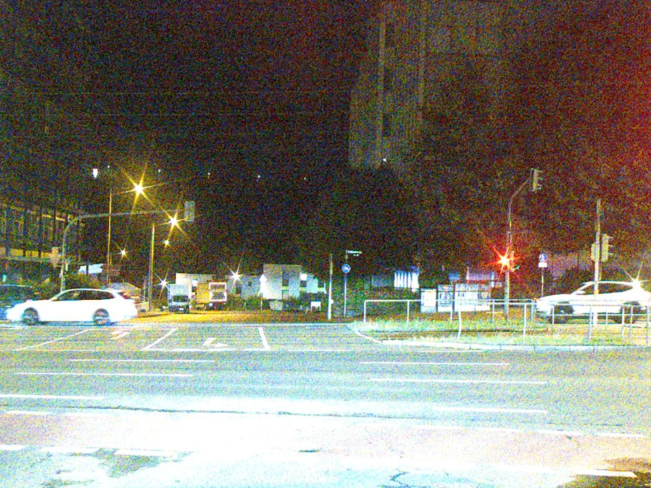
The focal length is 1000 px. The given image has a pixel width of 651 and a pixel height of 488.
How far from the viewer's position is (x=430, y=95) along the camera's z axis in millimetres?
63856

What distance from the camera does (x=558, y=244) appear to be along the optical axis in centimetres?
5834

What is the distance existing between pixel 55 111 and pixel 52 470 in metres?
67.6

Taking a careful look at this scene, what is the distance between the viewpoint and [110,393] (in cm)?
1411

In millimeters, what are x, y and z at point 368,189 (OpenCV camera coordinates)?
(2523, -3069, 58773)

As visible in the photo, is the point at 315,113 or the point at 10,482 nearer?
the point at 10,482

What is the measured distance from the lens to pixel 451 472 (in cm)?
866

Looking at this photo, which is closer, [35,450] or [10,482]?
[10,482]

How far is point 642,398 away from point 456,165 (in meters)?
39.8

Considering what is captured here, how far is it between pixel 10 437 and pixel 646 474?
19.9ft

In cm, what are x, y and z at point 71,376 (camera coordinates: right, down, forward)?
(-432, 214, 1687)

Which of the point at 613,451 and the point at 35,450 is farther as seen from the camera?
the point at 613,451

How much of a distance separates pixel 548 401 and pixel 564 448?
13.8 feet

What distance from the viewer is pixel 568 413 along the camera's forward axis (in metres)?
13.0

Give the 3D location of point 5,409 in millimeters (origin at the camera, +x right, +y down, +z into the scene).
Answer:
(-3927, 1937, 12170)

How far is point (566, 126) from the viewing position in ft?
177

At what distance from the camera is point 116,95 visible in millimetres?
27942

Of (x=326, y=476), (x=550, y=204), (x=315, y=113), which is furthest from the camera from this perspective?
(x=550, y=204)

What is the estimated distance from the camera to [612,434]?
443 inches

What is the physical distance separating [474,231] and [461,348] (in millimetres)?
33092

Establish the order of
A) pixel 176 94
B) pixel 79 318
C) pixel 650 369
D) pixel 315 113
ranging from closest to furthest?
pixel 650 369 → pixel 176 94 → pixel 315 113 → pixel 79 318

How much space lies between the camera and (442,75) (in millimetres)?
63846

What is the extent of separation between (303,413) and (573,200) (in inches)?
1726
